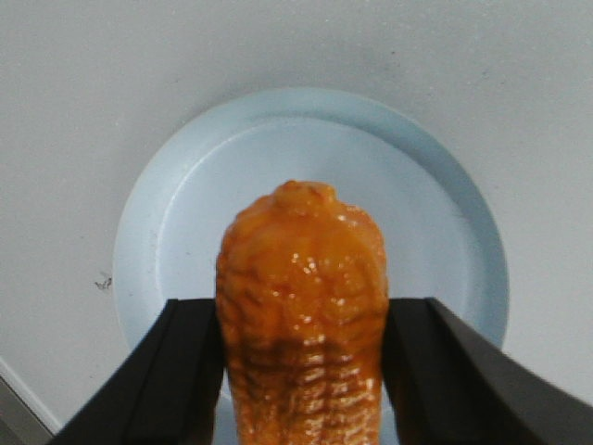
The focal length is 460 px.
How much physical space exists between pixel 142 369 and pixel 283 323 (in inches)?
1.12

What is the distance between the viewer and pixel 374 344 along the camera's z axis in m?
0.103

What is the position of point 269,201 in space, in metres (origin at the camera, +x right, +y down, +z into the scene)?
(-0.006, -0.002, 0.105)

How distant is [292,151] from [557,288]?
5.47 inches

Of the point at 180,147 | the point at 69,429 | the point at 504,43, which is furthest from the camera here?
the point at 180,147

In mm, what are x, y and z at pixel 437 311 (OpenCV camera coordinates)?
(32, 22, 102)

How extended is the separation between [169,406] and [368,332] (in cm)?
4.5

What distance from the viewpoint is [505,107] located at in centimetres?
20.6

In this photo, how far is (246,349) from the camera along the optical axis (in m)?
0.099

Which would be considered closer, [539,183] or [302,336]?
[302,336]

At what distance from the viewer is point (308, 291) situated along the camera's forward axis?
0.308 ft

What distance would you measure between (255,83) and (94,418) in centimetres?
17.9

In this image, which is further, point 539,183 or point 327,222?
point 539,183

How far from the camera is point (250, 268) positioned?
0.313ft

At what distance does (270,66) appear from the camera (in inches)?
8.73

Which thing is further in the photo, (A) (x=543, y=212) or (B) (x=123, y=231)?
(B) (x=123, y=231)

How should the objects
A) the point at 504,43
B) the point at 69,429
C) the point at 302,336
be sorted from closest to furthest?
the point at 69,429 → the point at 302,336 → the point at 504,43

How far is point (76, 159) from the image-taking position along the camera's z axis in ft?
0.804

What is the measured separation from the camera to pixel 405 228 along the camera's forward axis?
0.718 ft

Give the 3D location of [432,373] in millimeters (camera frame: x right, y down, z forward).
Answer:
(26, 31, 87)

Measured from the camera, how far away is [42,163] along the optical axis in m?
0.248

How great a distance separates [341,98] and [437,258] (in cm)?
8.9

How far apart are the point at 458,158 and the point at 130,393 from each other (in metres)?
0.178
